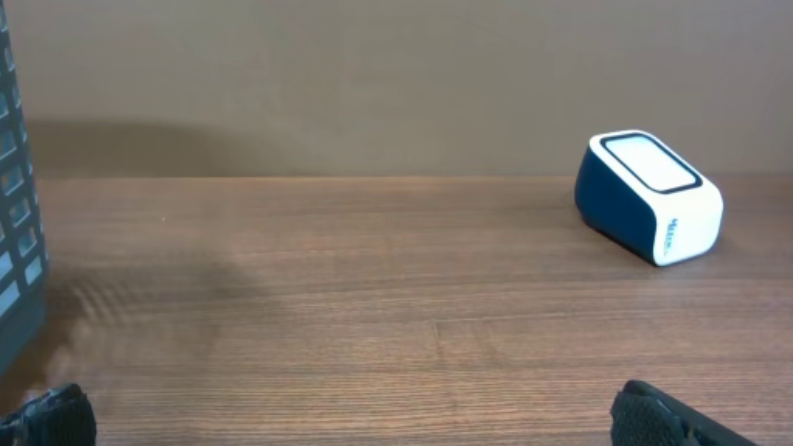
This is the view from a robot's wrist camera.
In the left-right direction, how far is the scanner at (x=647, y=198) from the fingers? Measure in m.
It's 0.253 m right.

How far in the gripper's pointing direction does the scanner at (x=647, y=198) lie beyond the fingertips? Measure in m.
It's 0.334 m.

